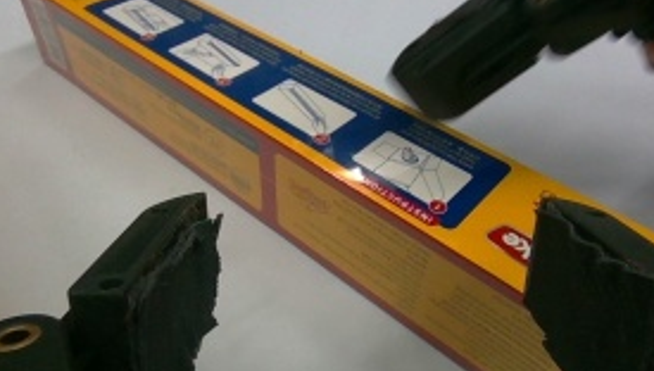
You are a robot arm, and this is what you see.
Find the depth of the box at <296, 153>. Give it in inches. Roughly is fine. Number only.
=> 8
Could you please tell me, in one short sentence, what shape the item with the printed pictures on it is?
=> It is a long, narrow rectangular box.
What's the distance to the point at <234, 51> from the camera position (inches)? Roughly is fine. Number only.
=> 9
At what distance from the camera does the point at <346, 241> appear (inches)? Roughly is fine. Number only.
=> 8
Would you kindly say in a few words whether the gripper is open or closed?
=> The gripper is open.
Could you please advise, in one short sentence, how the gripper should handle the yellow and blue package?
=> Please grip it gently across its narrow width so that its sides aren't crushed.
